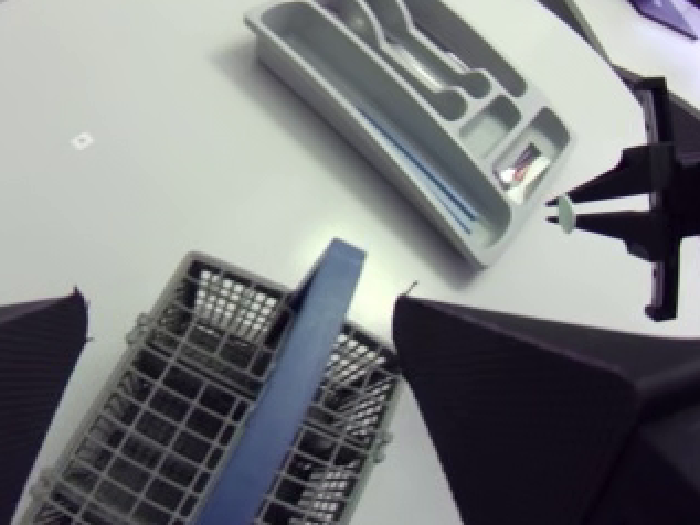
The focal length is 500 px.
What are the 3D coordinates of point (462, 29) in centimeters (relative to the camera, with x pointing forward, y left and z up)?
(60.8, -16.3, 30.0)

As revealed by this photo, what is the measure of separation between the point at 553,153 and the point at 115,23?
0.570m

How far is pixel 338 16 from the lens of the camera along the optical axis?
566 millimetres

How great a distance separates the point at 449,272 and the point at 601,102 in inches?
19.14

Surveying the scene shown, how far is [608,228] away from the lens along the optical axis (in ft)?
0.988

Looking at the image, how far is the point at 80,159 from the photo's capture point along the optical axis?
40.1cm

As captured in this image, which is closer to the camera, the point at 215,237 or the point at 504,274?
the point at 215,237

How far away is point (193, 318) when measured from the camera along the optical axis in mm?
262

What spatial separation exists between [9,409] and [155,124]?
42.9cm

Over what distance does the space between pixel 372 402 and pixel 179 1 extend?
1.689ft

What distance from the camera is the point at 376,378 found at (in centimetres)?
30.1

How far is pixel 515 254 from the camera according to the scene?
1.712 ft

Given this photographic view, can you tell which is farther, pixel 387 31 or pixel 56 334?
pixel 387 31

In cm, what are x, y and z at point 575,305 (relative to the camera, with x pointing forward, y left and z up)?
(52.2, -25.4, -5.5)

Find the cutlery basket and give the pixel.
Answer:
(213, 448)

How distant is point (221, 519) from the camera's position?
0.142 metres

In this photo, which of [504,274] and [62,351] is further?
[504,274]

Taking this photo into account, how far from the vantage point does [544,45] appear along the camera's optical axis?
74.9 cm
